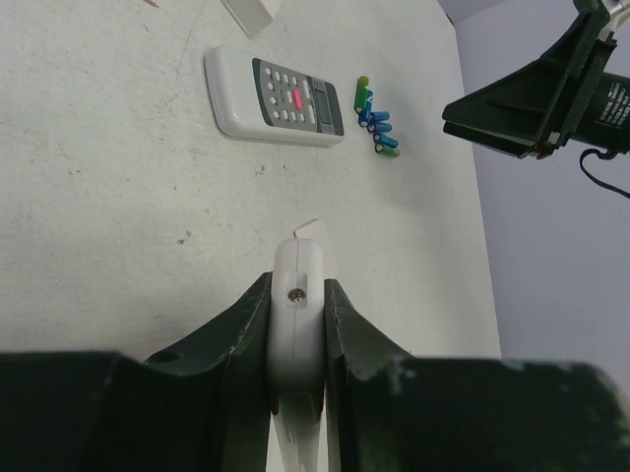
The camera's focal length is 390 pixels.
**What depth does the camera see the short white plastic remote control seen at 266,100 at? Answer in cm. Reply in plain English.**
The z-distance from the camera to the short white plastic remote control seen at 266,100 is 25.0 centimeters.

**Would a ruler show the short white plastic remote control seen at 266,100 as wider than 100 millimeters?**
no

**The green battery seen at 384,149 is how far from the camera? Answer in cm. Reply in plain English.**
The range from the camera to the green battery seen at 384,149 is 41.0 centimeters.

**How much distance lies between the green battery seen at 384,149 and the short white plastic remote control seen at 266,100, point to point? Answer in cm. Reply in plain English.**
Measured in 3D, the distance from the green battery seen at 384,149 to the short white plastic remote control seen at 266,100 is 19.2 centimeters.

